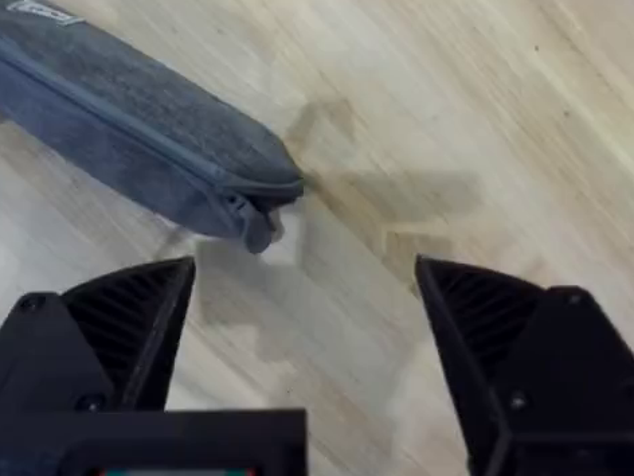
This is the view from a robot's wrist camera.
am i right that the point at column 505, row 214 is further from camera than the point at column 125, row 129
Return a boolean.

true

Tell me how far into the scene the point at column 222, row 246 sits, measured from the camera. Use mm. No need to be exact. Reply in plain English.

The camera is 358 mm from the point at column 222, row 246.

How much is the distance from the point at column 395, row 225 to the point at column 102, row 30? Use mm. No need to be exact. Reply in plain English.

About 249 mm, straight-line.

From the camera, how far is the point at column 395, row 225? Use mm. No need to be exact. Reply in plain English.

Maybe 371 mm.

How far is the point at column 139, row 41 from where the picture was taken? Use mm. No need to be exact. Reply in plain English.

336 mm, roughly.

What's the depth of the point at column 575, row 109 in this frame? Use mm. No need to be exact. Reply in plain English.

Around 376 mm.

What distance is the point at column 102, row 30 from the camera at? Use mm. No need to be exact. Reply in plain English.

Approximately 332 mm.

